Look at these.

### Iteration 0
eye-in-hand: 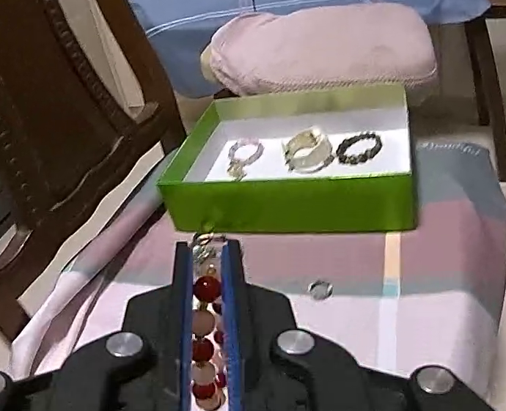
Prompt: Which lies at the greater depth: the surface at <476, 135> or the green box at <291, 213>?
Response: In terms of distance to the camera, between the surface at <476, 135> and the green box at <291, 213> the larger belongs to the surface at <476, 135>.

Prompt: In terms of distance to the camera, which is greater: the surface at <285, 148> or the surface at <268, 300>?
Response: Depth comparison of the surface at <285, 148> and the surface at <268, 300>: the farther is the surface at <285, 148>.


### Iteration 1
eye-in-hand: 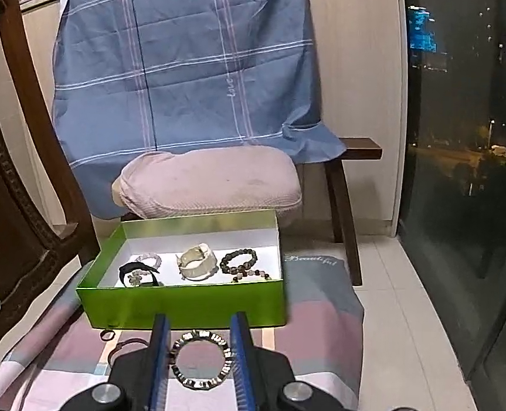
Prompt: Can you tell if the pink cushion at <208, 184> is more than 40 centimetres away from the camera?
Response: yes

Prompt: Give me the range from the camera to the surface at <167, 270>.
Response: From the lens, the surface at <167, 270> is about 58.2 centimetres away.

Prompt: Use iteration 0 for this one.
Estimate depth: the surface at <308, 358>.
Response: The depth of the surface at <308, 358> is 7.7 centimetres.

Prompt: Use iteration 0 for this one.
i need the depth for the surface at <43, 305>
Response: The distance between the lens and the surface at <43, 305> is 41.1 centimetres.

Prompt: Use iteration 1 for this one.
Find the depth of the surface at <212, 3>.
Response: The range from the camera to the surface at <212, 3> is 110.1 centimetres.

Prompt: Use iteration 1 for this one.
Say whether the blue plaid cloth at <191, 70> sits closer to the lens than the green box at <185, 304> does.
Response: no

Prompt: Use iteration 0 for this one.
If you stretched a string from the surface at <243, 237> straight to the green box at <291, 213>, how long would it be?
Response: The real-world distance between the surface at <243, 237> and the green box at <291, 213> is approximately 6.5 centimetres.

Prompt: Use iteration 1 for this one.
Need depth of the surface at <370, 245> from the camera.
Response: Measured from the camera, the surface at <370, 245> is 142.6 centimetres away.

